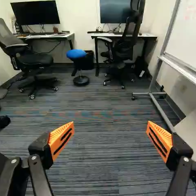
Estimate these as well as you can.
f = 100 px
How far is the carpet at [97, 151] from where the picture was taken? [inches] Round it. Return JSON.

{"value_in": 38}

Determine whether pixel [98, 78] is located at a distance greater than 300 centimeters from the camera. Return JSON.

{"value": false}

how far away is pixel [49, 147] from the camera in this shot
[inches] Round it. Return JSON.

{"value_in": 5}

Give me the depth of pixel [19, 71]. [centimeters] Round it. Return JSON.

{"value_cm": 244}

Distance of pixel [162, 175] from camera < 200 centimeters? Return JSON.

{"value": true}

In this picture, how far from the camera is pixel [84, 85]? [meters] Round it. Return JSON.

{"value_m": 2.00}

